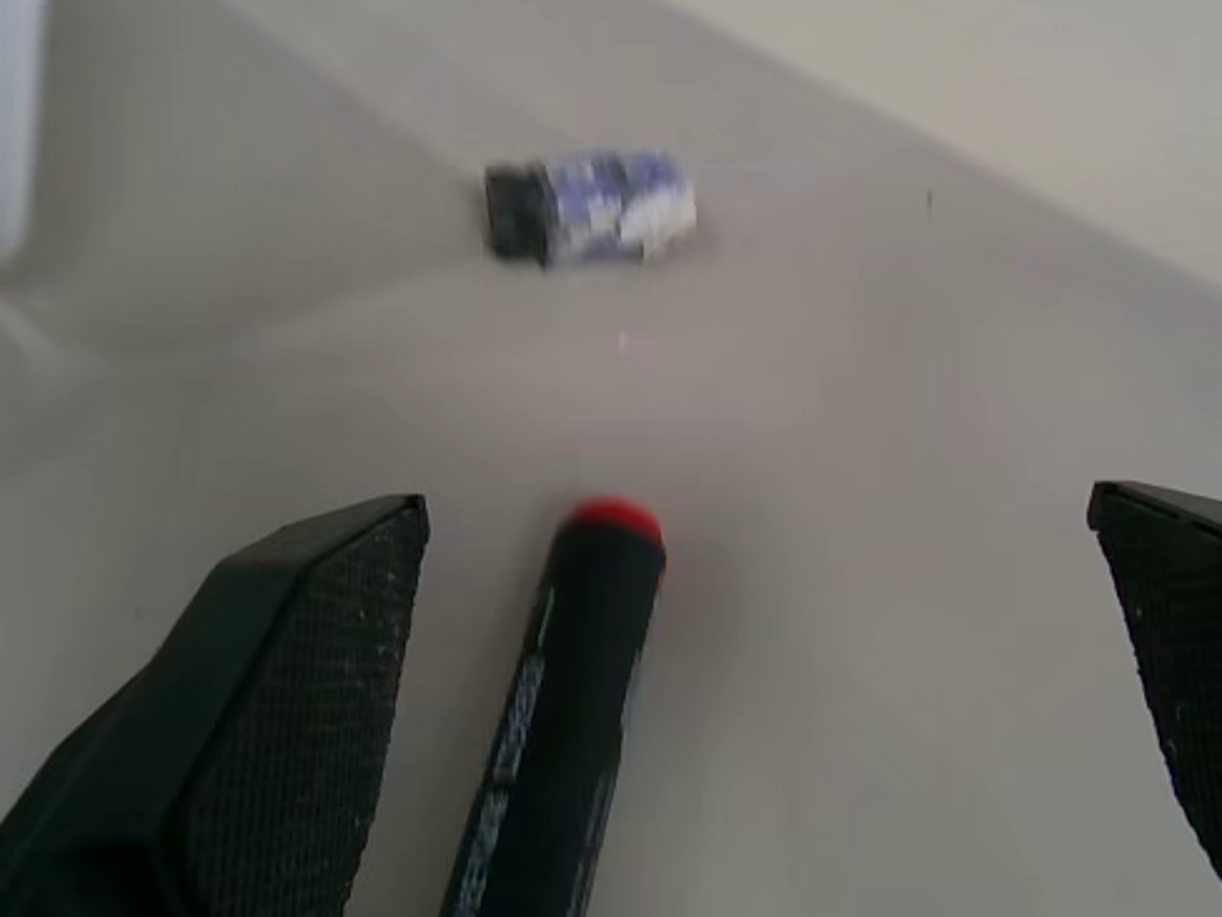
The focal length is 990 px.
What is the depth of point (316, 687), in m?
0.073
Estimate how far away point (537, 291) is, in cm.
19.7
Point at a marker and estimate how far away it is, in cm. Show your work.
Position in the image: (534, 782)
Edge pixels: (486, 765), (610, 802)
Span in the image = sqrt((610 - 486)^2 + (802 - 765)^2) = 129 px
Physical span ≈ 1.8 cm
Distance = focal length * physical span / span in the image = 990 * 1.8 / 129 = 13.8 cm
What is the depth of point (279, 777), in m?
0.066
